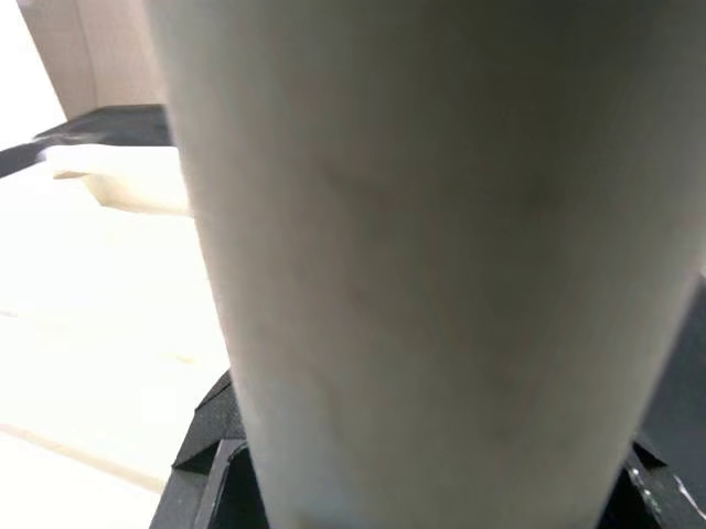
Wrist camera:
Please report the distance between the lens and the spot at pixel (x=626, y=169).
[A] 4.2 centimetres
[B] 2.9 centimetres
A

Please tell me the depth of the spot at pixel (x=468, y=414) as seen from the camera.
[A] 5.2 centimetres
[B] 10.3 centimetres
A

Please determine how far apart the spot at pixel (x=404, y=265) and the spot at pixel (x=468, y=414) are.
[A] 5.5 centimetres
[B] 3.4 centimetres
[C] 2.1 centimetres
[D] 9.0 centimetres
C

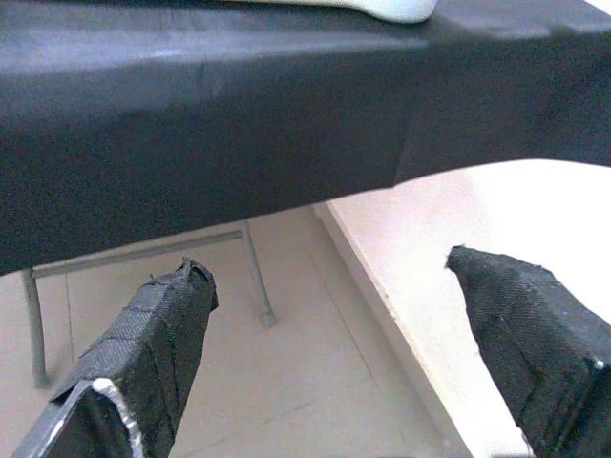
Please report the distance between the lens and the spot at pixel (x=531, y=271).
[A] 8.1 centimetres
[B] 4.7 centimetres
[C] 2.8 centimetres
A

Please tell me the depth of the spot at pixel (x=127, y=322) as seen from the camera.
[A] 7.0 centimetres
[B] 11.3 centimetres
A

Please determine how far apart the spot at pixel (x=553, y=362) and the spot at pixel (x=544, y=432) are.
1.3 centimetres

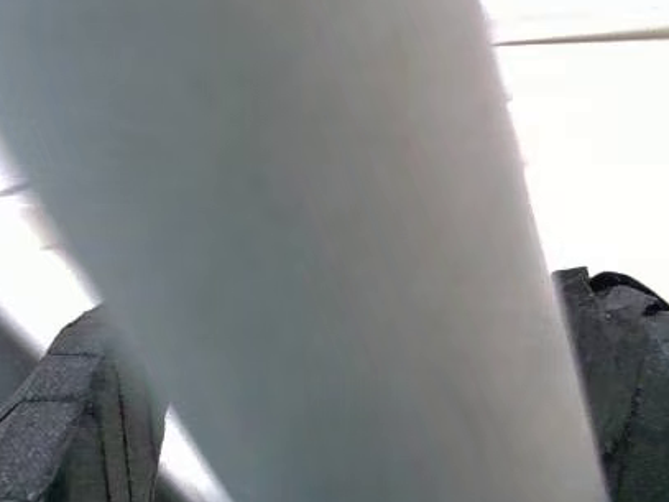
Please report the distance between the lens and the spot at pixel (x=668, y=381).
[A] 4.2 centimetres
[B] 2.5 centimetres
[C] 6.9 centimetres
C

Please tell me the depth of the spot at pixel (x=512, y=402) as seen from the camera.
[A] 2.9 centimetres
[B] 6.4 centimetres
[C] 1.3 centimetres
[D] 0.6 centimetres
B

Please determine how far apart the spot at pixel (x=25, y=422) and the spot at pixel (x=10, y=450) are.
0.3 centimetres

